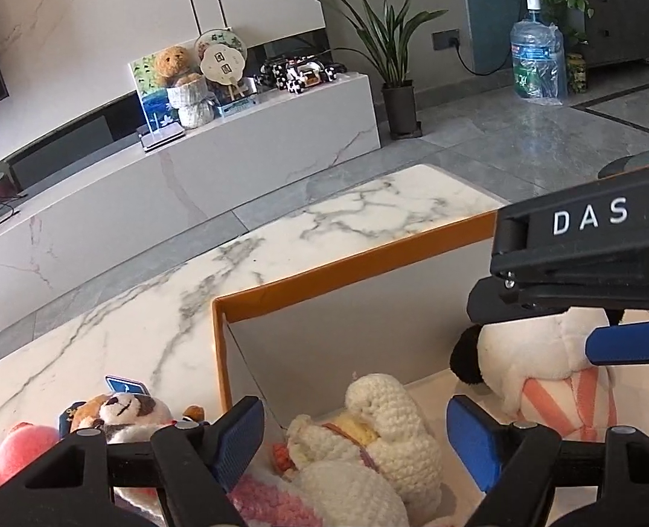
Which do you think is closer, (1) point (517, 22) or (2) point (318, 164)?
(2) point (318, 164)

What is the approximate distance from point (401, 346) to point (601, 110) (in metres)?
2.023

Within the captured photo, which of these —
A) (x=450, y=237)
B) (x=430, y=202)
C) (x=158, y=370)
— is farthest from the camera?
(x=430, y=202)

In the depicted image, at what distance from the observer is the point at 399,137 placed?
172.7cm

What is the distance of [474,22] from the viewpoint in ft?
6.135

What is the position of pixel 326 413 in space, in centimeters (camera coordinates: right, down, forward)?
(0.0, 9.2, 26.7)

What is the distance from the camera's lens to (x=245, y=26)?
1.474 m

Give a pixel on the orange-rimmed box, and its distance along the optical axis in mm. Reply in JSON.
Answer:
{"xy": [355, 273], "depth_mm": 224}

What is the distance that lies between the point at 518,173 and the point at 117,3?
57.44 inches

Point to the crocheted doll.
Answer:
[367, 463]

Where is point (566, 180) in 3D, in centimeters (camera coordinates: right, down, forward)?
(74.3, -27.1, 124.0)

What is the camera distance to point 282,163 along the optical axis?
1.515 metres

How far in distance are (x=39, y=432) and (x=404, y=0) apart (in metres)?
1.978

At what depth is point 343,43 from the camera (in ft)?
5.453

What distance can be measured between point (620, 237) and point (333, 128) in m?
1.541

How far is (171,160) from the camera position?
1.339 m

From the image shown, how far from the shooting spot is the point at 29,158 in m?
1.333

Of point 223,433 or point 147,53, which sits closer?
point 223,433

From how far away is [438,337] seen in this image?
0.841 ft

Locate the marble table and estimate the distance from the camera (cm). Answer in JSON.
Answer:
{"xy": [54, 354], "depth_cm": 40.5}
